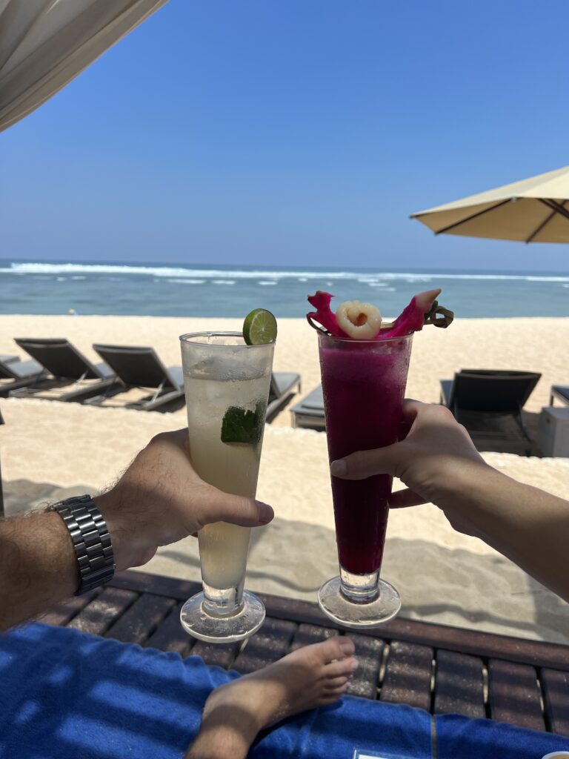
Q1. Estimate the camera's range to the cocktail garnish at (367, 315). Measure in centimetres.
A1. It's about 47.9cm away.

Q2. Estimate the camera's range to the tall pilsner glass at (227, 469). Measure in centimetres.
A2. It's about 51.0cm away.

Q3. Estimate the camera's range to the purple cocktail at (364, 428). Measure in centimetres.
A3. It's about 51.2cm away.

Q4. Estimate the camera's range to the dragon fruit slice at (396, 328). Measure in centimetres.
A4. It's about 49.1cm away.

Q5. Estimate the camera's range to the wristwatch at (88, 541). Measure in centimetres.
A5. It's about 51.0cm away.

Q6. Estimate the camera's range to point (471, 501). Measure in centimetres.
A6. It's about 49.4cm away.

